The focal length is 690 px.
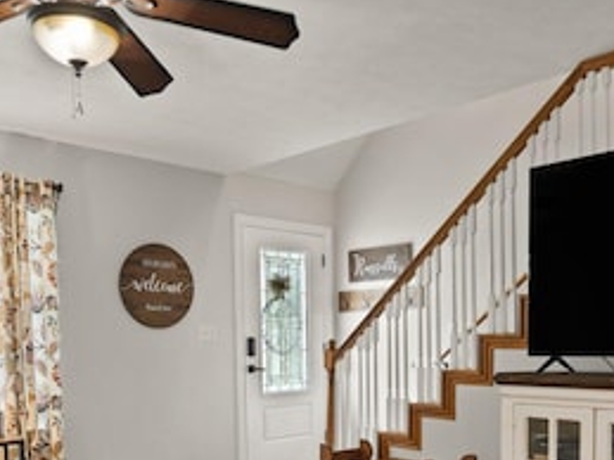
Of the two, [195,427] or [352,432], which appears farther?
[195,427]

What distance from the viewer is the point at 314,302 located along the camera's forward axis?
19.6 feet

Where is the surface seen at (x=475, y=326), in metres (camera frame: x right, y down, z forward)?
(0.88, 0.51, 3.53)

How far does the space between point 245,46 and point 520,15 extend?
1.16 m

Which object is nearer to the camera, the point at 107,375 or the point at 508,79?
the point at 508,79

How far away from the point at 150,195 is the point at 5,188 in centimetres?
102

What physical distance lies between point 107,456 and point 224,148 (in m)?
2.22

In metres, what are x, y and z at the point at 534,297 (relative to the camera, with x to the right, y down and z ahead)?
(1.02, 0.31, 3.03)

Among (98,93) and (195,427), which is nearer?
(98,93)

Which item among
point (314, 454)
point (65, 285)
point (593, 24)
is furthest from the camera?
point (314, 454)

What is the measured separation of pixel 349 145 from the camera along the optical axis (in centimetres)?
606

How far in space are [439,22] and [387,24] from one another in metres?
0.21

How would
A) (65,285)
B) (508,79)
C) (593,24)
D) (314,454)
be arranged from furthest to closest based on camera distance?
(314,454)
(65,285)
(508,79)
(593,24)

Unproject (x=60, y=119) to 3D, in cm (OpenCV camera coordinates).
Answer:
(-143, -61, 416)

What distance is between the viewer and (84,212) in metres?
4.64

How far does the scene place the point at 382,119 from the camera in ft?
13.7

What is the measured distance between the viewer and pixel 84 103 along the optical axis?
3860mm

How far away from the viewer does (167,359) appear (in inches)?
193

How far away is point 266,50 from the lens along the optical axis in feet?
10.5

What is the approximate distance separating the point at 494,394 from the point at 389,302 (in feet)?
2.66

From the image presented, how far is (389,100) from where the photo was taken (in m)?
3.86

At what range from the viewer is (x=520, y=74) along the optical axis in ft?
11.5

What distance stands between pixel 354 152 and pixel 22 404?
3.44 m
